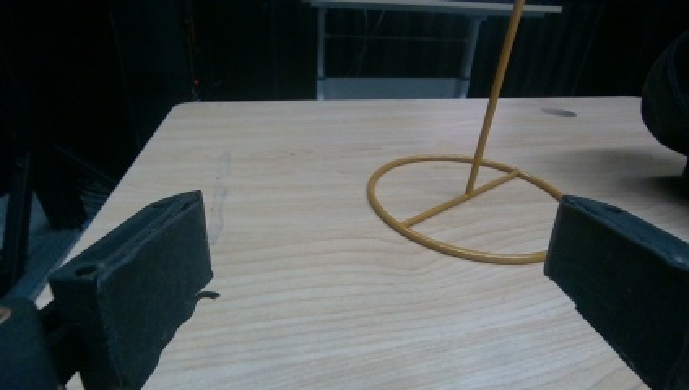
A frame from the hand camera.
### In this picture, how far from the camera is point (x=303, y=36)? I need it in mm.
around 1574mm

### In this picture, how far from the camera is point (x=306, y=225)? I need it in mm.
around 243mm

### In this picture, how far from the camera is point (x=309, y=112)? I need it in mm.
around 477mm

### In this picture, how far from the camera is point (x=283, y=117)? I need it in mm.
around 453mm

